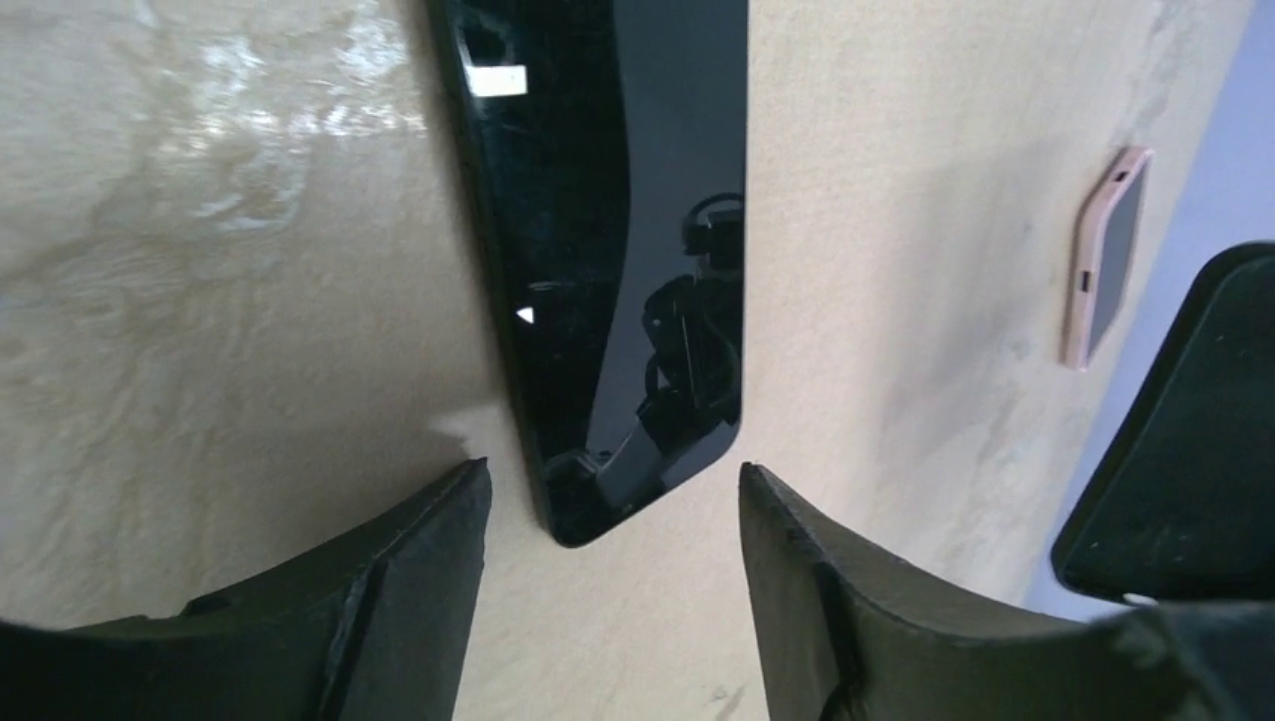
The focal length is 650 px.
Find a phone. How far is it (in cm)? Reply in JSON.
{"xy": [1113, 209], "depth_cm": 37.1}
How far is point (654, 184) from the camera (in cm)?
14.7
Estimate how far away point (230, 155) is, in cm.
9.7
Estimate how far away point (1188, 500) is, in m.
0.234
